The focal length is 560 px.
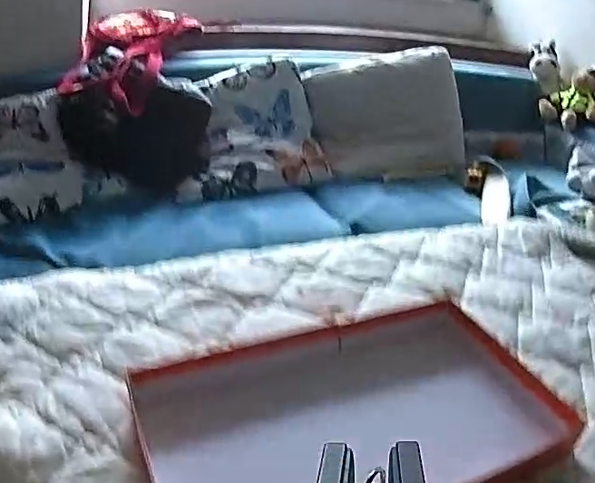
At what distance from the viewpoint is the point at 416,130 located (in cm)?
222.9

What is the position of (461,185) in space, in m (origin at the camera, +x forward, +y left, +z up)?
(2.144, -0.642, 0.231)

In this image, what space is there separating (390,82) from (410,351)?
183.6cm

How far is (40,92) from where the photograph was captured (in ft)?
6.10

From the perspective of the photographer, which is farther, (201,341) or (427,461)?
(201,341)

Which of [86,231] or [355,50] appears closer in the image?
[86,231]

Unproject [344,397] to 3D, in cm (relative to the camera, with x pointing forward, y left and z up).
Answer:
(47.3, -4.0, -13.6)

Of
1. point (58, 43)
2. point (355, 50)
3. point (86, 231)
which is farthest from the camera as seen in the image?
point (355, 50)

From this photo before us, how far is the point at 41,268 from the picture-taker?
55.52 inches

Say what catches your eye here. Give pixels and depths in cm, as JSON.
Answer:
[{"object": "blue sofa", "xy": [230, 218], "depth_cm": 170.6}]

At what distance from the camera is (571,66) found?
2555 mm

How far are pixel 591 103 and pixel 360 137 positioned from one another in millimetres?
1155

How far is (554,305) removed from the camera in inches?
24.66

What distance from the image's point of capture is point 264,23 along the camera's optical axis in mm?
2736

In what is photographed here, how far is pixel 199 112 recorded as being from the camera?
1923 mm

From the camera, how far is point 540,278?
2.244ft

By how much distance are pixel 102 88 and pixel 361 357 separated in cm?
161.8

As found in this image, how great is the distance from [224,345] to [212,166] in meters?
1.47
